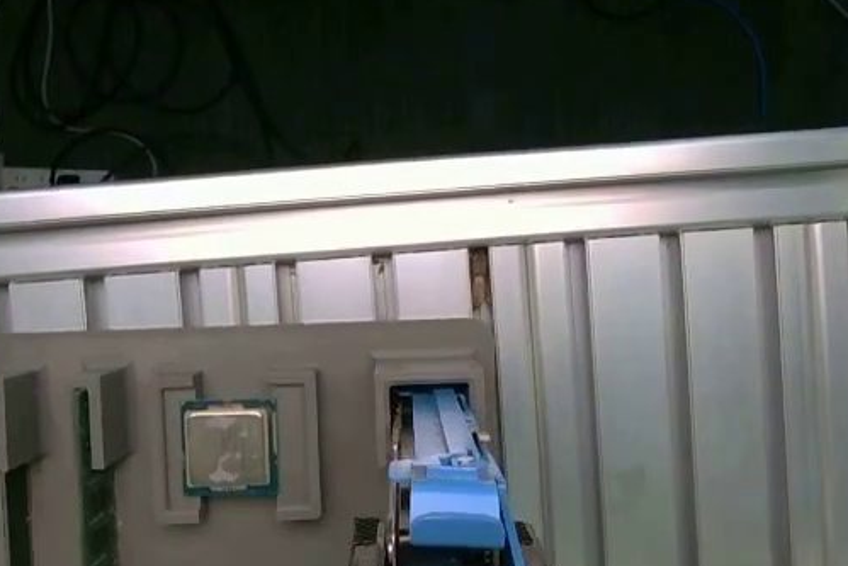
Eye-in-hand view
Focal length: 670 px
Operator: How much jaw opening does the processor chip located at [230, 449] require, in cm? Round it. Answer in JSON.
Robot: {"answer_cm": 3}
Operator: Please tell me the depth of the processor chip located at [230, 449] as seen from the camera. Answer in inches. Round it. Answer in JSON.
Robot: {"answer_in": 10}
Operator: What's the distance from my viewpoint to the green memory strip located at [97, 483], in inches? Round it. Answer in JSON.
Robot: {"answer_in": 10}
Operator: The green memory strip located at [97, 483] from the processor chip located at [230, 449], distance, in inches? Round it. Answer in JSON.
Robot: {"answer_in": 2}
